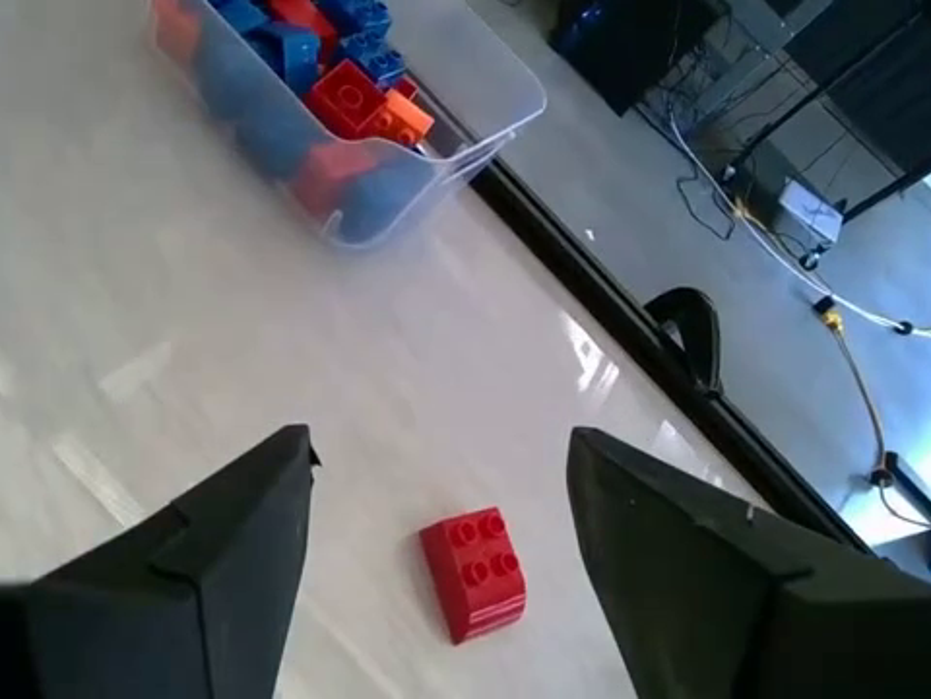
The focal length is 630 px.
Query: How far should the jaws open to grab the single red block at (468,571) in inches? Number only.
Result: 1.5
